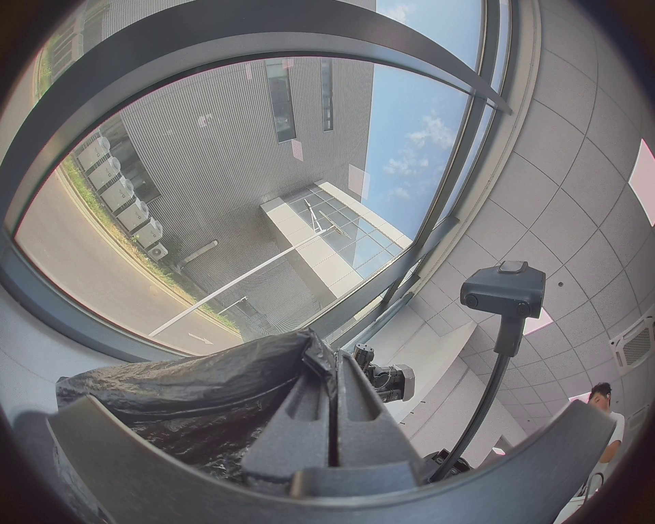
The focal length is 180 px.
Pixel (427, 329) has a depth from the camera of 3.5 m.
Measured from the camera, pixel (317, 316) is 1.3 m away.
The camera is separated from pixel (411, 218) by 1.3 m.
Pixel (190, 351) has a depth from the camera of 0.6 m.
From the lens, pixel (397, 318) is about 3.7 m away.
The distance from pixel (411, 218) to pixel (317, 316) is 1.1 m.
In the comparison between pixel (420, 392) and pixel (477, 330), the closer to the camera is pixel (420, 392).
